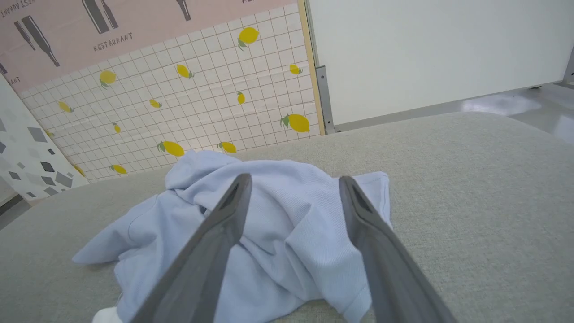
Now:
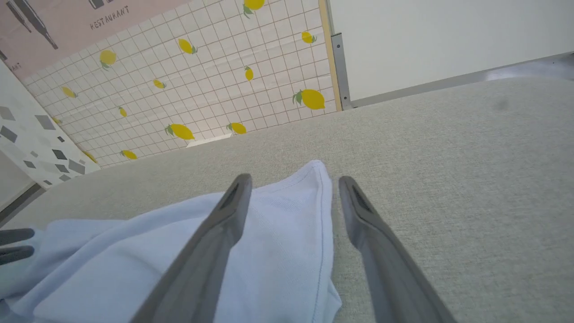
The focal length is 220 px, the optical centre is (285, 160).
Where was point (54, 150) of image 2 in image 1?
[42, 163]
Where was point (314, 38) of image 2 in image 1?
[300, 70]
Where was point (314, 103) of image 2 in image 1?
[299, 126]
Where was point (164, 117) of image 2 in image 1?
[157, 134]
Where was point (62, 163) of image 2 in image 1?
[49, 176]
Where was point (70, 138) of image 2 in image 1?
[60, 151]
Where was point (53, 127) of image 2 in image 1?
[44, 140]
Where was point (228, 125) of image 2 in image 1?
[218, 144]
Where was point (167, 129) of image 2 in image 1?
[159, 146]
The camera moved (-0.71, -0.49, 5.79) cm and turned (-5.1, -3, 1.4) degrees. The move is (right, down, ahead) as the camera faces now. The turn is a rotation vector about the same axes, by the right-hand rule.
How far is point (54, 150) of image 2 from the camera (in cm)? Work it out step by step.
Match in image 1: (42, 163)
Lens distortion: too large to triangulate
Depth: about 108.8 cm
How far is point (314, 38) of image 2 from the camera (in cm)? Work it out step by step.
Match in image 1: (300, 70)
Lens distortion: small
With the camera's turn undone = (300, 70) rotated by (5.1, 3, -1.4) degrees = (310, 45)
Shift in y = 45 - 38 = 7 px, too small to triangulate
Depth: about 71.3 cm
